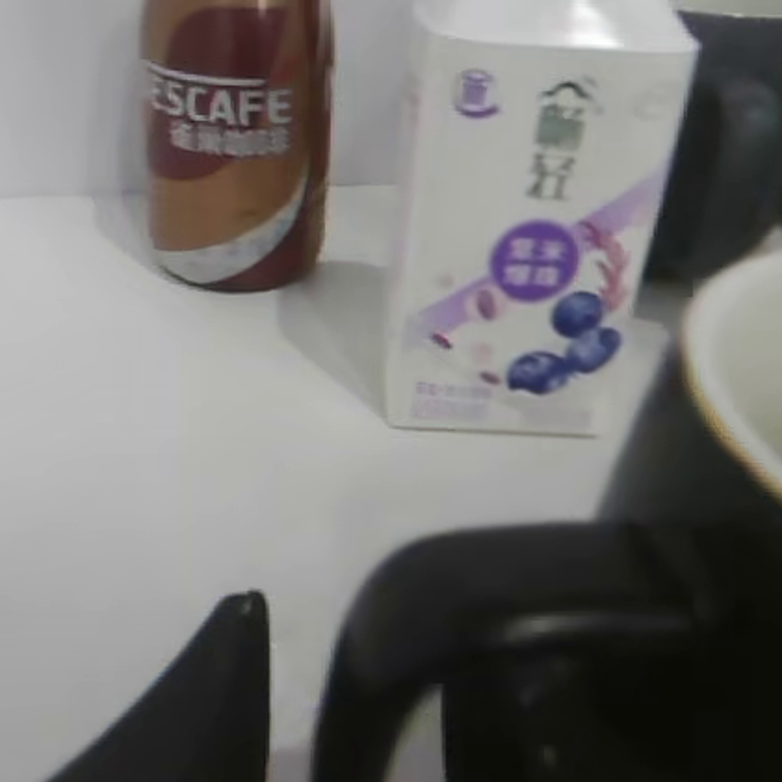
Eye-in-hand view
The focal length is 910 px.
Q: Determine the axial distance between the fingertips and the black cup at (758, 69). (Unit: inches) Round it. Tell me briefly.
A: 7 inches.
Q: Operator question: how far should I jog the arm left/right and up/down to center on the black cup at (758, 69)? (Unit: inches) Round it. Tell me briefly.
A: That's 5 inches to the right and 3 inches up.
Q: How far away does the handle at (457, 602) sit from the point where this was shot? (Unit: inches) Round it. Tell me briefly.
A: 3 inches or so.
